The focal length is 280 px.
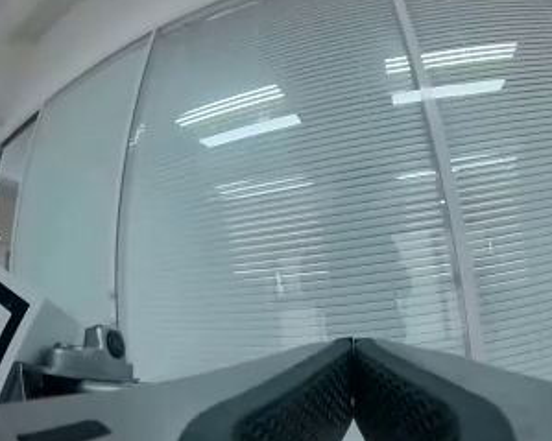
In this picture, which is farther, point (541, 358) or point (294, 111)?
point (294, 111)

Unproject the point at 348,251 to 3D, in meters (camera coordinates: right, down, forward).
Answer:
(0.161, 0.073, 0.617)

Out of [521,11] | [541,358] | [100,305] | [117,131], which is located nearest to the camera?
[541,358]

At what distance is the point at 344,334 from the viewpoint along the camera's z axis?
58.9 centimetres

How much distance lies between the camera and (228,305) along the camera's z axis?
2.369ft

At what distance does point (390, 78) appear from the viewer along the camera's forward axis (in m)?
0.646

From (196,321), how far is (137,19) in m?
1.481

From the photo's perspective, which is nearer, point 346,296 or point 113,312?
point 346,296

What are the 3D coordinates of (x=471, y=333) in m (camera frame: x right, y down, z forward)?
(0.393, 0.249, 0.470)

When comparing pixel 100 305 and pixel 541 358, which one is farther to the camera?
pixel 100 305

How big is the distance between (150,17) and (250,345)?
1.511 m

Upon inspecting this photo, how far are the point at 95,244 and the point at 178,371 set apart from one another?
54.4 centimetres

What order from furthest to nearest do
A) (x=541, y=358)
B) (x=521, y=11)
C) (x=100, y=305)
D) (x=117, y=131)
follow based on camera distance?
1. (x=117, y=131)
2. (x=100, y=305)
3. (x=521, y=11)
4. (x=541, y=358)

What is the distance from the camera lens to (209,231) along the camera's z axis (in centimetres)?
78.5

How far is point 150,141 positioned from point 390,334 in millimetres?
958

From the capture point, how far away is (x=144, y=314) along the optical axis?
2.731 ft

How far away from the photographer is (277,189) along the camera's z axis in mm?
721

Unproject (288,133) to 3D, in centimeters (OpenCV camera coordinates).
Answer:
(2.9, -23.5, 74.1)

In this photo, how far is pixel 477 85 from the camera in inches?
21.19

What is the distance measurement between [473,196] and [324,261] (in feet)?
1.231

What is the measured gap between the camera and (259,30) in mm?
882

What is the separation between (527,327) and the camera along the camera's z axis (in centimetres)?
41.8

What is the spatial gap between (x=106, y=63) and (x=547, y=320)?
1.963 metres
